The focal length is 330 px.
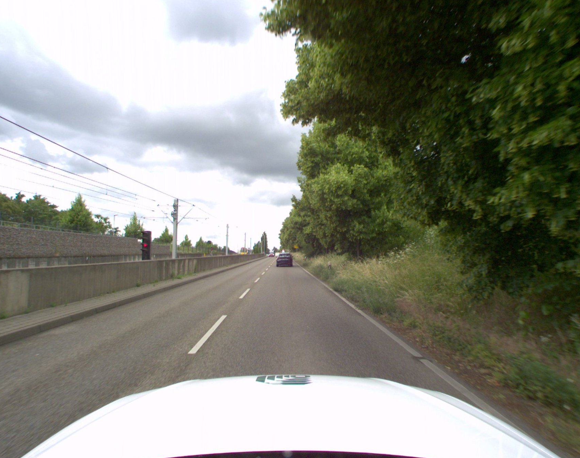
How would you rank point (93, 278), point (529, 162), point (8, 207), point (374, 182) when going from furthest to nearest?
point (8, 207)
point (374, 182)
point (93, 278)
point (529, 162)

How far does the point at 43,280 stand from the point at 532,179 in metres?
9.71

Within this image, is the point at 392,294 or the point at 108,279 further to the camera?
the point at 108,279

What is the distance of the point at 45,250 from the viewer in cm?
2079

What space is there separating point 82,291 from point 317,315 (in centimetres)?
692

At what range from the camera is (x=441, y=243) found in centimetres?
720

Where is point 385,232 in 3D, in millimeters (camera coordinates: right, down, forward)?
(4666, 194, 16588)

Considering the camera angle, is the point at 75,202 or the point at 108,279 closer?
the point at 108,279

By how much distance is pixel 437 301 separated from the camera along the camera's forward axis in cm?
797

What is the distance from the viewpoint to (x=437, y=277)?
32.9ft

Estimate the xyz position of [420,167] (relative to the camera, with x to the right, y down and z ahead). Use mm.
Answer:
(2249, -1029, 5889)

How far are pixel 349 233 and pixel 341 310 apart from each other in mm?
8688

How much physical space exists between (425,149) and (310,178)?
13.8 metres

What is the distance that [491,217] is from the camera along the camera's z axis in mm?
4741

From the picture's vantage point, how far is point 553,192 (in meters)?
3.51

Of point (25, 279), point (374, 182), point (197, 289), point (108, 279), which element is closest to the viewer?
point (25, 279)

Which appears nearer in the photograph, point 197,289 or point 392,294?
point 392,294

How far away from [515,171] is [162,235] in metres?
68.4

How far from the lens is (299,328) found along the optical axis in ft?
21.1

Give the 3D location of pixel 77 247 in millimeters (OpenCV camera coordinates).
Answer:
(-15830, 1360, 24171)

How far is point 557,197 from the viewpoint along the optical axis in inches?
138

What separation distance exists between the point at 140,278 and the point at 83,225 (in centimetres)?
2906

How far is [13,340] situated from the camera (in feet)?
18.7
